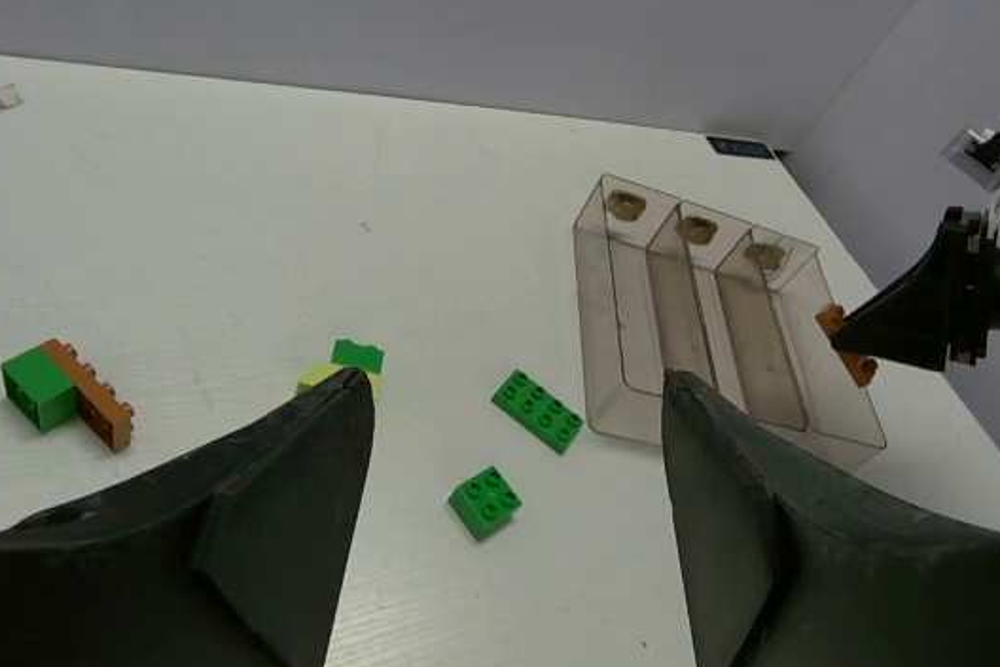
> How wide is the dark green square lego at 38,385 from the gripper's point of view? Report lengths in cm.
The dark green square lego at 38,385: about 4.1 cm.
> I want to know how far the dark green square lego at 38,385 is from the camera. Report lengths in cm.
Estimated at 38.0 cm.
